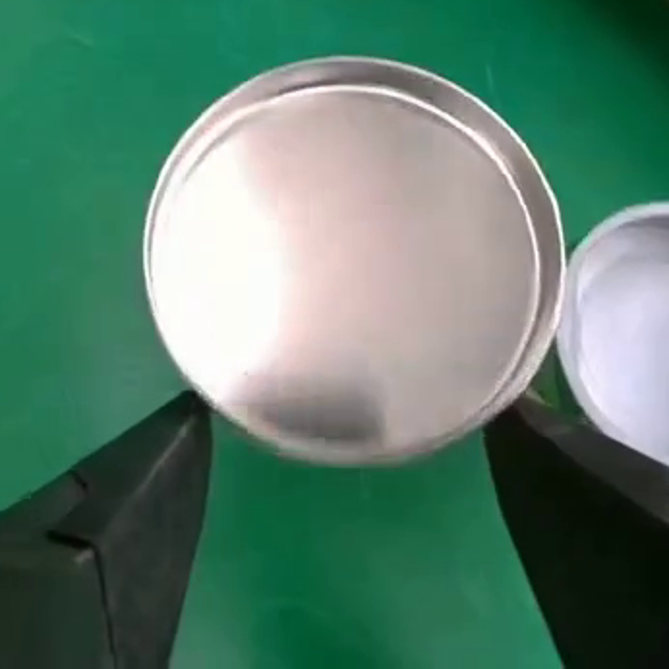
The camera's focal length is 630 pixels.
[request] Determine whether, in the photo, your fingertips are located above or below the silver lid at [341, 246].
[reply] The fingertips appear below the silver lid at [341, 246] in the photo.
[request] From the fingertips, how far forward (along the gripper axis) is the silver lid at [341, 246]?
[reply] 0.8 cm or so.
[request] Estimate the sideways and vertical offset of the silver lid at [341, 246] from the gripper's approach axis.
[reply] The gripper should go 0.4 cm to the left and 3.0 cm up.
